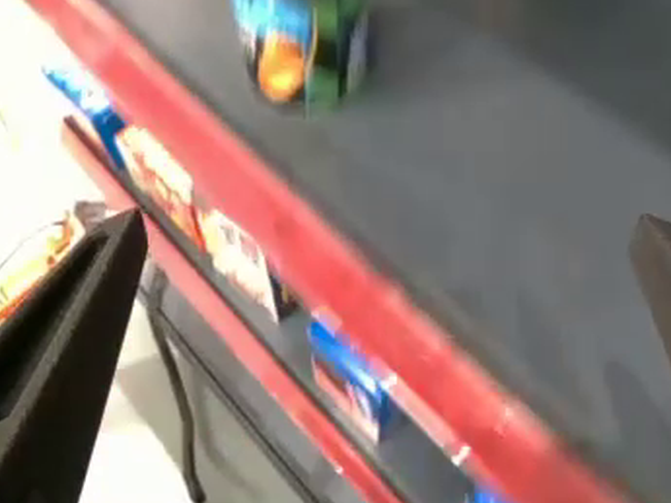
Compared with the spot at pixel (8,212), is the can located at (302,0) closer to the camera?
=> yes
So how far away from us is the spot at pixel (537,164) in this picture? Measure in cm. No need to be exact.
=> 32
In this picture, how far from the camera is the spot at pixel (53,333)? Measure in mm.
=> 94
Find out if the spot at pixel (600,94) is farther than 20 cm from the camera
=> yes
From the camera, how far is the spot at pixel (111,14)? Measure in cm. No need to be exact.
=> 40
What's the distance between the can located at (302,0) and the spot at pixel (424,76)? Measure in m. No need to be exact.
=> 0.09
